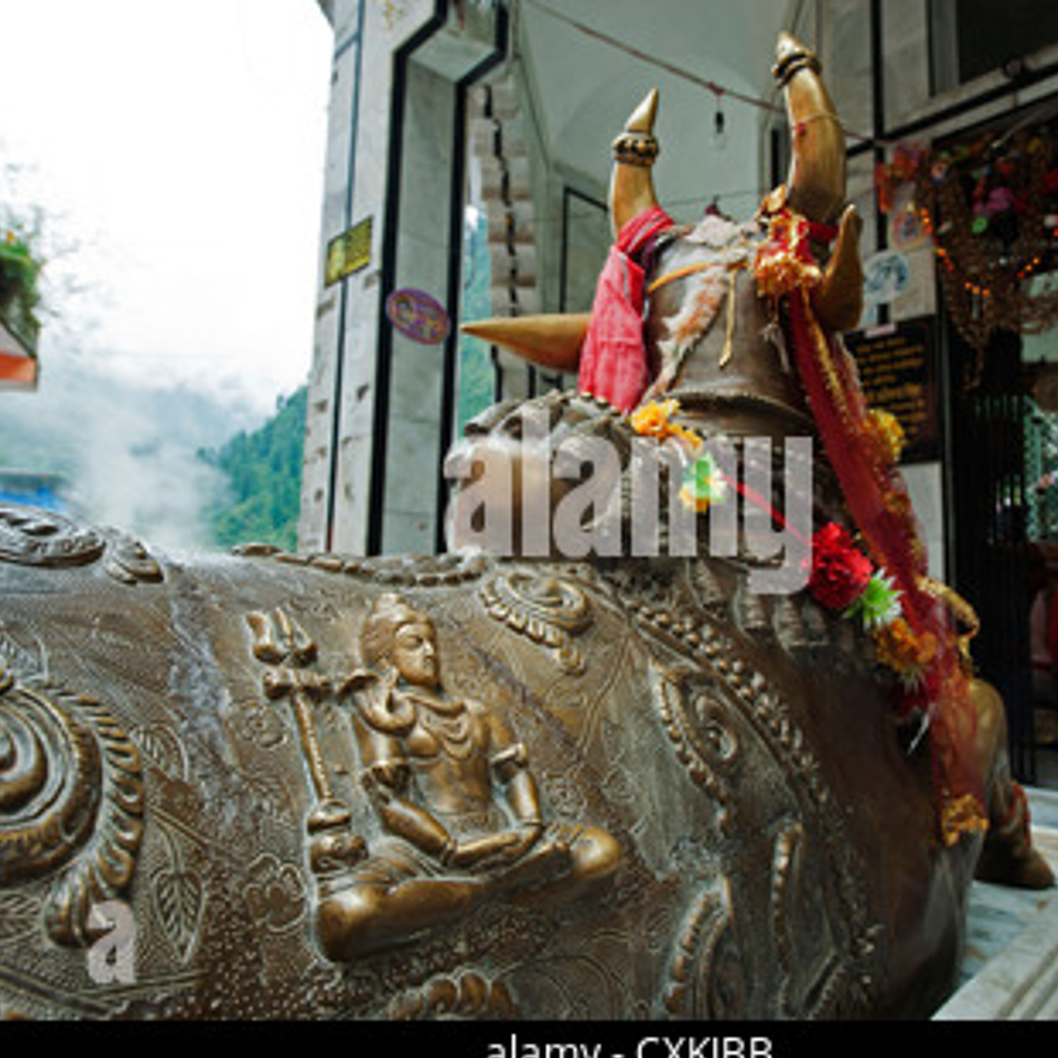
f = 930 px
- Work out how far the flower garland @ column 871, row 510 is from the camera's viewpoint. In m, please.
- Estimated at 1.307 m.
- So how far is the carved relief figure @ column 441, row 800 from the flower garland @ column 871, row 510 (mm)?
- I get 775 mm.
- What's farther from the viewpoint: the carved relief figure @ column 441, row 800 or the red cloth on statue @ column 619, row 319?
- The red cloth on statue is the more distant one.
